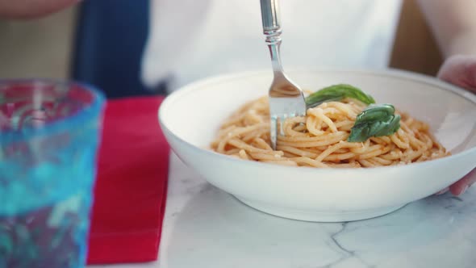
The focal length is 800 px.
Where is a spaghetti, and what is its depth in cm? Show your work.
Location: (323, 139)
Endpoints: (218, 132), (445, 150)
Span in pixels = sqrt((445 - 218)^2 + (150 - 132)^2) = 228 px
Real span ≈ 15.7 cm
Depth = focal length * real span / span in pixels = 800 * 15.7 / 228 = 55.1 cm
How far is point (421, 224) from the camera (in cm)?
49.5
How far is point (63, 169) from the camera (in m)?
0.372
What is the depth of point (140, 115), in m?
0.688
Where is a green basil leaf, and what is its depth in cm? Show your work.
Location: (337, 95)
Endpoints: (306, 98), (371, 96)
Span in pixels = sqrt((371 - 306)^2 + (98 - 96)^2) = 65 px
Real span ≈ 4.7 cm
Depth = focal length * real span / span in pixels = 800 * 4.7 / 65 = 57.8 cm
